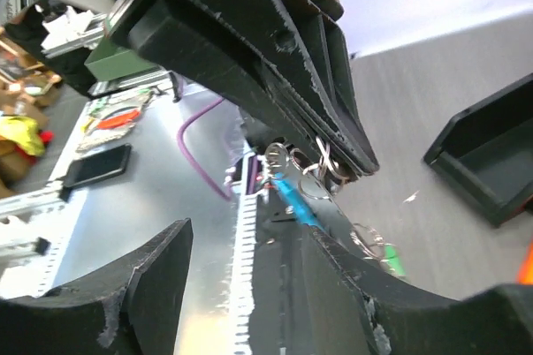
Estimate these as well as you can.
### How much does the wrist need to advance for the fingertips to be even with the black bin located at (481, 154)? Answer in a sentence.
In the pointing direction, the distance still to close between the jaws and the black bin is 23.8 cm.

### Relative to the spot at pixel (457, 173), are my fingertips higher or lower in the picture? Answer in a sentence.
In the picture, the fingertips appear lower than the spot at pixel (457, 173).

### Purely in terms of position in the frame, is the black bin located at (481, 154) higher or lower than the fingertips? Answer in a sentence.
In the frame, the black bin located at (481, 154) appears higher than the fingertips.

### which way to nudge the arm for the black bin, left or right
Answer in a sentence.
Compared with the jaws, the black bin is off to the right.

